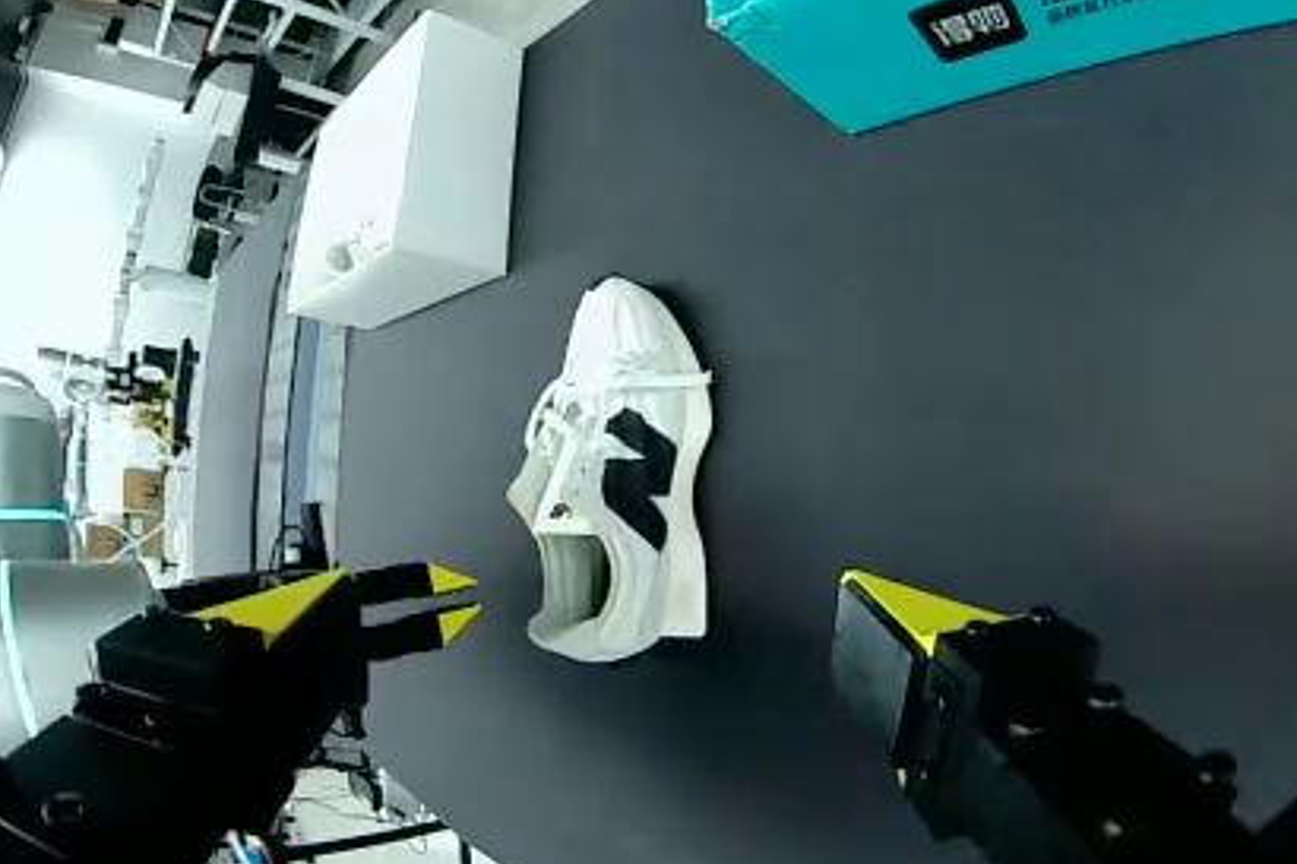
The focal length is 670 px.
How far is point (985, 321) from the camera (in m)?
0.341
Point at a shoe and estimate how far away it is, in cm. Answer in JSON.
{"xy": [621, 432], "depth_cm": 45.5}
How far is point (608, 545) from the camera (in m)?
0.424
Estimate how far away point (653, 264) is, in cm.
55.6
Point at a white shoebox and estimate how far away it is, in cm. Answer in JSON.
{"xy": [409, 181], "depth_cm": 64.4}
